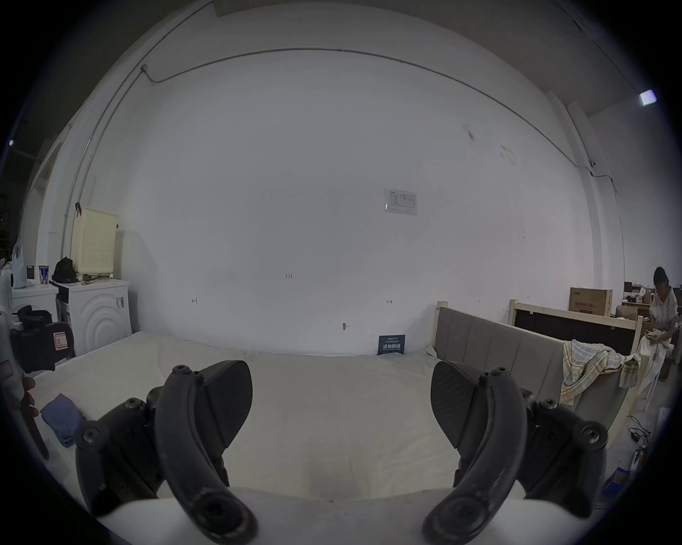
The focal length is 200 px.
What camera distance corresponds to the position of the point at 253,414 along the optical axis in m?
0.52

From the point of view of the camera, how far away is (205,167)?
1.07 meters

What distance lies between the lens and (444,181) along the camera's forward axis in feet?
4.11

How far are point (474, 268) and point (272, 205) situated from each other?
1452mm

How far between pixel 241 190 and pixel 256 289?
2.085ft

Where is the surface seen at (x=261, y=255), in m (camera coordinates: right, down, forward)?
(-0.467, -0.103, 1.129)

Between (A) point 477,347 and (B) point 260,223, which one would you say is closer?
(A) point 477,347

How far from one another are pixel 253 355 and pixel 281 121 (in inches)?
60.45

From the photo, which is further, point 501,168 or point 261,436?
point 501,168

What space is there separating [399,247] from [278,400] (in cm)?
104.9

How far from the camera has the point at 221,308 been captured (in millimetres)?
1100

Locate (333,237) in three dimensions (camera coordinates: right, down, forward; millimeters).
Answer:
(-44, -209, 1173)

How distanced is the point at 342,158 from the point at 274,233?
2.123ft

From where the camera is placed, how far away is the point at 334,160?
1168mm

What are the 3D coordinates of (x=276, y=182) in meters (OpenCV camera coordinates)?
(-0.399, -0.563, 1.133)

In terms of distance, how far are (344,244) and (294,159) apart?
0.65 meters

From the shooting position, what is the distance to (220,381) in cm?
7.0

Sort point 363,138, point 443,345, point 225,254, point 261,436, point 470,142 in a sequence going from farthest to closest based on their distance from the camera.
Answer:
point 470,142, point 363,138, point 225,254, point 443,345, point 261,436

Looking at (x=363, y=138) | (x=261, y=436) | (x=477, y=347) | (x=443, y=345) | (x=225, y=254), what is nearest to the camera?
(x=261, y=436)

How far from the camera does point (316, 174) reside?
1158 mm

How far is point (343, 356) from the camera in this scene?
3.672 feet

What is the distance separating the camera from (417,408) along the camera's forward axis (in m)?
0.59
